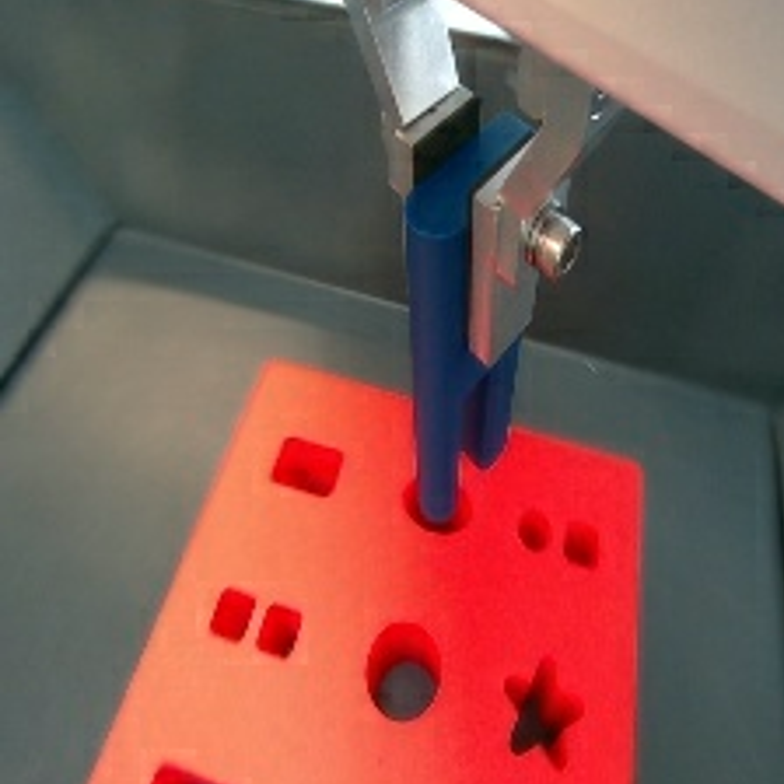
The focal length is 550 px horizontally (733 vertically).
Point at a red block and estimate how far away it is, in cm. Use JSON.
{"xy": [250, 722], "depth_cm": 24.4}
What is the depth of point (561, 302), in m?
0.393
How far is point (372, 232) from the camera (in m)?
0.400
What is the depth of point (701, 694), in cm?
30.4
